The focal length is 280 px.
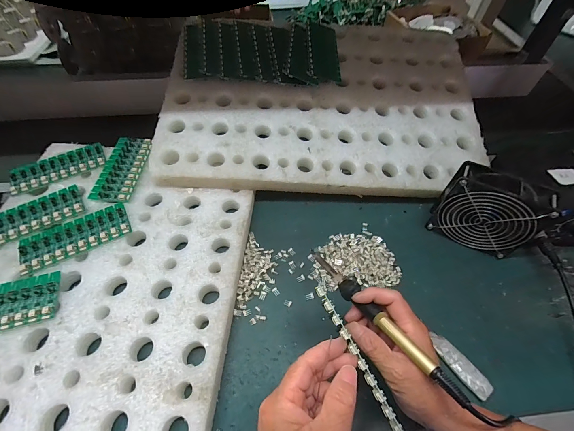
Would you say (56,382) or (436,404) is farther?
(56,382)

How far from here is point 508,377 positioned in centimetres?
34.3

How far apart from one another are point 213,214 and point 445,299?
1.175ft

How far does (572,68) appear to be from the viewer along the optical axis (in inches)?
32.14

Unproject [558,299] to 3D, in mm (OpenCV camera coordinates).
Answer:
(379, 118, 395)

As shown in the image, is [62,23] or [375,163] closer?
[375,163]

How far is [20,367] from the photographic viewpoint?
0.306 m

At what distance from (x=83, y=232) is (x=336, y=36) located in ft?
1.826

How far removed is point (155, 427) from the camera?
27.8cm

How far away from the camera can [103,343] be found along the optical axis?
1.060 feet

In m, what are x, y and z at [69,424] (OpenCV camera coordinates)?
(-0.215, 0.206, 0.278)

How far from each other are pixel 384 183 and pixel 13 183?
23.02 inches

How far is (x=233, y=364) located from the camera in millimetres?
344

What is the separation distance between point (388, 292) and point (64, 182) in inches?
20.02

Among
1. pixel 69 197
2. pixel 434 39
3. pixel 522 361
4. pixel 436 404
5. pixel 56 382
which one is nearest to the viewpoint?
pixel 436 404

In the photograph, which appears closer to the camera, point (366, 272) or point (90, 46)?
point (366, 272)

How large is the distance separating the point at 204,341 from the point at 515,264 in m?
0.461

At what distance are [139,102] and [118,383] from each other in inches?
28.06

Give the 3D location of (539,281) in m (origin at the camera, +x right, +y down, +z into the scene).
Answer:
(0.374, 0.098, 0.417)

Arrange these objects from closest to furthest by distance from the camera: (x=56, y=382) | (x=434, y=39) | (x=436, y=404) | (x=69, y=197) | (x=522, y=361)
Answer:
(x=436, y=404) → (x=56, y=382) → (x=522, y=361) → (x=69, y=197) → (x=434, y=39)

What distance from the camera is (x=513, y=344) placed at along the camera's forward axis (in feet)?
1.198

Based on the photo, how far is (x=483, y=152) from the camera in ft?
1.581

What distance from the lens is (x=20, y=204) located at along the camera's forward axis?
0.425 m
